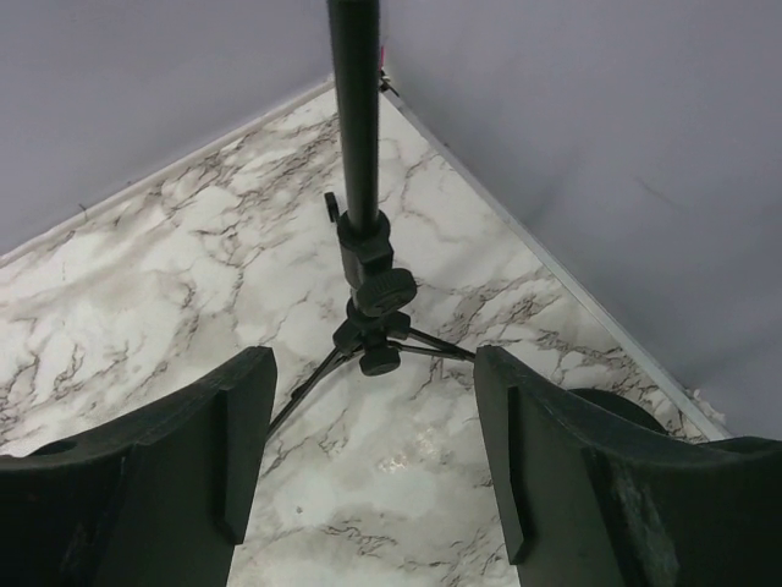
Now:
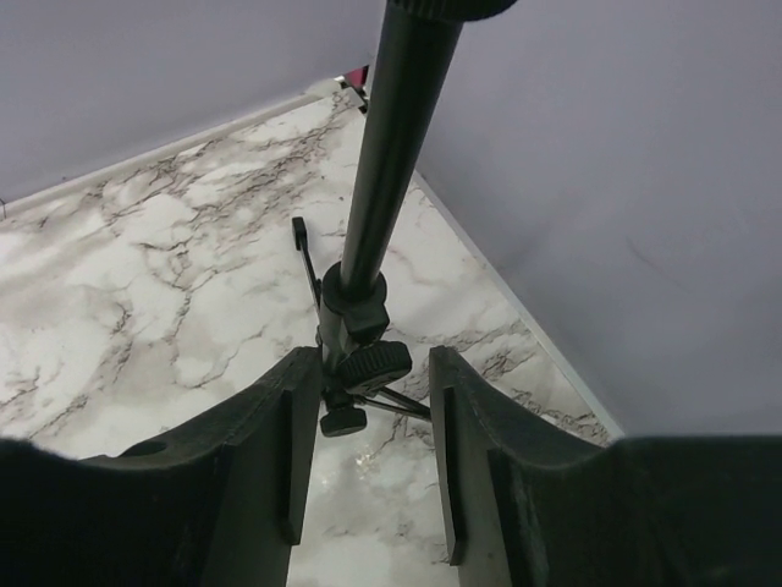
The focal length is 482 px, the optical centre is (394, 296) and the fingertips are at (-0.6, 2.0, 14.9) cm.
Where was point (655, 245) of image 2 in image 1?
[659, 176]
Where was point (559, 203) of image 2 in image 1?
[567, 150]
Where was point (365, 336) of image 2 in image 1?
[376, 266]
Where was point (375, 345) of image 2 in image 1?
[384, 272]
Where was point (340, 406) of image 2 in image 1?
[375, 347]
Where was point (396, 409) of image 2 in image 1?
[430, 351]
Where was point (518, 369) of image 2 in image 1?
[545, 311]
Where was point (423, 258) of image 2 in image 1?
[447, 218]
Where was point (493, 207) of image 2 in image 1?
[509, 163]
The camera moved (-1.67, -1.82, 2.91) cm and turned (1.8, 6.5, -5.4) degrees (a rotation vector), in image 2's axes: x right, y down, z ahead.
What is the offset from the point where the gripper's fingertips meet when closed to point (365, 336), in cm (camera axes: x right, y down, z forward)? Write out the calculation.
Match in image 1: (376, 266)
Lens distortion: small
With the camera's turn undone = (376, 266) rotated by (-1.8, -6.5, 5.4) degrees = (323, 277)
Disparity in y = 277 - 336 = -59 px
Pixels from centre = 277 - 296 = -19 px
Depth = (focal length * move down - pixels from centre * move ahead) / disparity = (482 * (-1.82) - (-19) * 2.91) / (-59) = (-877.24 - (-55.29)) / (-59) = -821.95 / (-59) = 13.9 cm
Right of the camera = (x - centre x) * depth / focal length = (365 - 394) * 13.9 / 482 = -0.8 cm
Down from the camera = (y - centre y) * depth / focal length = (336 - 296) * 13.9 / 482 = 1.2 cm
Offset = (right, down, depth) - fingertips = (-0.8, 1.2, 13.9) - (-0.6, 2.0, 14.9) = (-0.2, -0.8, -1.0) cm
Between the fingers? maybe
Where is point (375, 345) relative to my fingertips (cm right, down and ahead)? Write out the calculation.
Match in image 1: (384, 272)
Lens distortion: small
With the camera's turn undone = (384, 272) rotated by (-1.8, -6.5, 5.4) degrees = (331, 284)
Disparity in y = 284 - 345 = -61 px
Pixels from centre = 284 - 296 = -12 px
Depth = (focal length * move down - pixels from centre * move ahead) / disparity = (482 * (-1.82) - (-12) * 2.91) / (-61) = (-877.24 - (-34.92)) / (-61) = -842.32 / (-61) = 13.8 cm
Right of the camera = (x - centre x) * depth / focal length = (375 - 394) * 13.8 / 482 = -0.5 cm
Down from the camera = (y - centre y) * depth / focal length = (345 - 296) * 13.8 / 482 = 1.4 cm
Offset = (right, down, depth) - fingertips = (-0.5, 1.4, 13.8) - (-0.6, 2.0, 14.9) = (0.1, -0.6, -1.1) cm
Between the fingers? maybe
